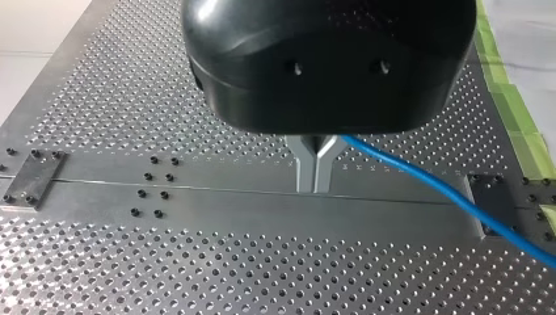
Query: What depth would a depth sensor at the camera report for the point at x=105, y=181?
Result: 22 inches
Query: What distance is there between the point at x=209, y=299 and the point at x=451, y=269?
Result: 11 inches
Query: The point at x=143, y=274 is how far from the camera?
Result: 18 inches
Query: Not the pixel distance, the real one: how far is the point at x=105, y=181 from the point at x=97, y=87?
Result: 8 inches
